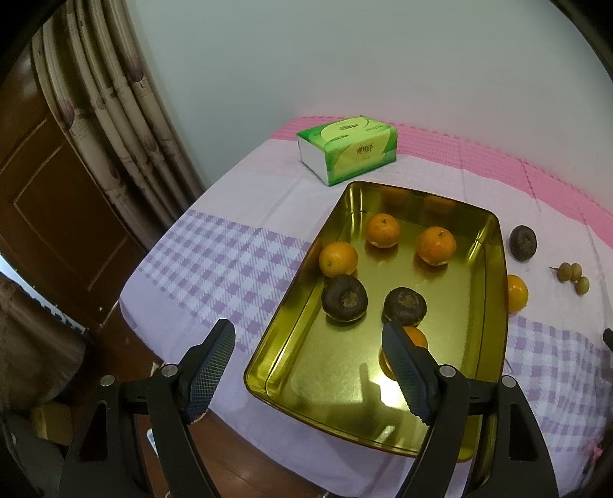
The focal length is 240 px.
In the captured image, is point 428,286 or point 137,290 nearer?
point 428,286

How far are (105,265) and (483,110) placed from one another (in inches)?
58.83

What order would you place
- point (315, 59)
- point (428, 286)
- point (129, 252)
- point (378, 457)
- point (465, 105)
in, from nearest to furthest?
point (378, 457)
point (428, 286)
point (465, 105)
point (315, 59)
point (129, 252)

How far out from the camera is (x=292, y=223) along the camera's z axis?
0.294 m

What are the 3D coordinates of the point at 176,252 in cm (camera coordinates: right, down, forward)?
(-19.4, -1.1, 31.0)

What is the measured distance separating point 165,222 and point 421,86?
43.24 inches

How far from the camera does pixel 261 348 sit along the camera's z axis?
0.530 ft

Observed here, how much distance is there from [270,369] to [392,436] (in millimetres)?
116

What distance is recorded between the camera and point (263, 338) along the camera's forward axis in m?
0.161

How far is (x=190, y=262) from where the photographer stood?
29.0 centimetres

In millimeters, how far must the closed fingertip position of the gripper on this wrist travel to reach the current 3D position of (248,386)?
67

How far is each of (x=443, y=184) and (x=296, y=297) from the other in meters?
0.276

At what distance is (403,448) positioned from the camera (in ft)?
0.423

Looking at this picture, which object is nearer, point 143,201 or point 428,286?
point 428,286

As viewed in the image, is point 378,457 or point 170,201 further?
point 170,201

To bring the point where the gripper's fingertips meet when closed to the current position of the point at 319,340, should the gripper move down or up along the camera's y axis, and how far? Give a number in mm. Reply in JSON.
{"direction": "down", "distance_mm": 37}

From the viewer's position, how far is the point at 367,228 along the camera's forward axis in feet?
0.792

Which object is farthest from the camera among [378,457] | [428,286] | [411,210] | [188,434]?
[411,210]

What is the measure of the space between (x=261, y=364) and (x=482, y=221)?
259 mm

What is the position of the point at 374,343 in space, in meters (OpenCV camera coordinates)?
(0.058, 0.073, 0.190)

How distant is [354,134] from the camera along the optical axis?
0.984ft

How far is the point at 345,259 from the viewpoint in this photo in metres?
0.211

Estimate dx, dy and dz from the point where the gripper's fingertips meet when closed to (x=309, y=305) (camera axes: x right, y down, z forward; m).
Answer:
(0.002, 0.009, 0.088)

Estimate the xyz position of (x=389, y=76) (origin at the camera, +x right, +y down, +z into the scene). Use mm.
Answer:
(171, -384, 361)

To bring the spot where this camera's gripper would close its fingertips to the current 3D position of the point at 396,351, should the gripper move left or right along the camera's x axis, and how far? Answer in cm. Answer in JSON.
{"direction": "right", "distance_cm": 3.9}

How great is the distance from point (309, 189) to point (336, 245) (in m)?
0.151

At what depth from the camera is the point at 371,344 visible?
190 mm
